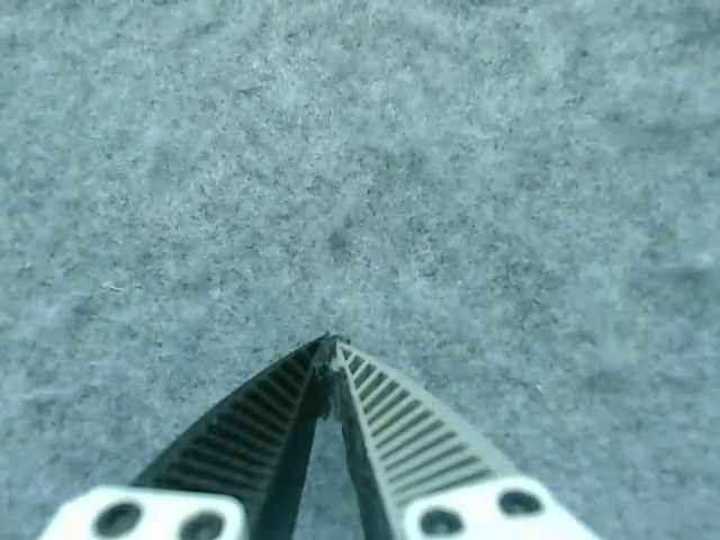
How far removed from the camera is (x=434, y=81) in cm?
14.6

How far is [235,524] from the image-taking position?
71 millimetres

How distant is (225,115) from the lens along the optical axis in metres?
0.151

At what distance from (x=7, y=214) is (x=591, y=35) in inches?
7.07

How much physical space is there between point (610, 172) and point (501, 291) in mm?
44

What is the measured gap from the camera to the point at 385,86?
0.147 m

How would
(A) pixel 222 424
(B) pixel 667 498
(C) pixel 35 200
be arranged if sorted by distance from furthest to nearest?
(C) pixel 35 200 > (B) pixel 667 498 > (A) pixel 222 424

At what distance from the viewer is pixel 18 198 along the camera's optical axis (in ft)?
0.509

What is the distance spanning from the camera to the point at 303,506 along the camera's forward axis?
13.8cm

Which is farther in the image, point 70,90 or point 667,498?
point 70,90

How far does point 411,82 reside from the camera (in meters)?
0.146

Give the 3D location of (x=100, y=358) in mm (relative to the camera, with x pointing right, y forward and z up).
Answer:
(-75, 147, -26)

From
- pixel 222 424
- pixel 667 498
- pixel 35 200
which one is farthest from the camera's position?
pixel 35 200

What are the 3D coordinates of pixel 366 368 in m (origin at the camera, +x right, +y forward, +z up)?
(0.001, 0.115, -0.023)

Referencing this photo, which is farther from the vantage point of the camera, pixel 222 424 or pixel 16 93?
pixel 16 93

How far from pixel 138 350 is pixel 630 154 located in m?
0.147

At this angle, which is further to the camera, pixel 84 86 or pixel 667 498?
pixel 84 86

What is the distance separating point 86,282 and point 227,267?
0.140 feet

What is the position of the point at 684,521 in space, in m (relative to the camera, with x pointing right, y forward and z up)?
(0.082, 0.128, -0.064)

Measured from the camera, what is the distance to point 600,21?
143 mm

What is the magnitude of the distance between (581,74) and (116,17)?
14.1 centimetres

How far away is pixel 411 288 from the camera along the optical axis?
0.140 metres

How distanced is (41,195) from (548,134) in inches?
5.92
